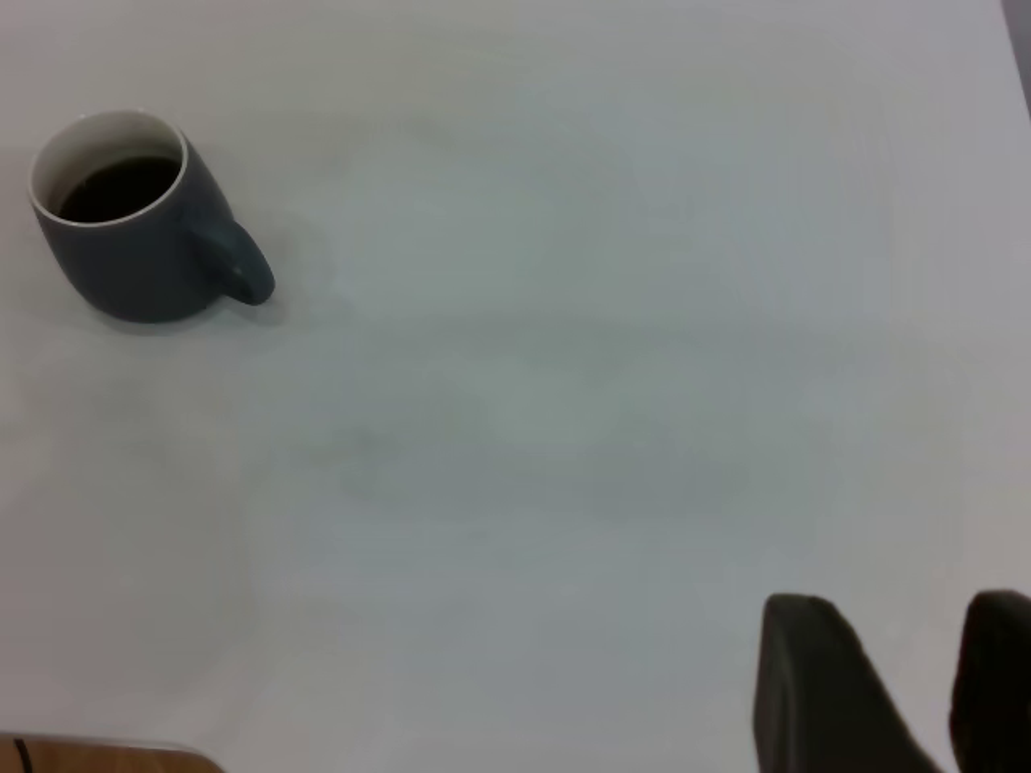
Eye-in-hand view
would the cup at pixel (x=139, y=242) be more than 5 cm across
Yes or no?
yes

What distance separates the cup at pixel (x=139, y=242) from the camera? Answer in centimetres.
50.6

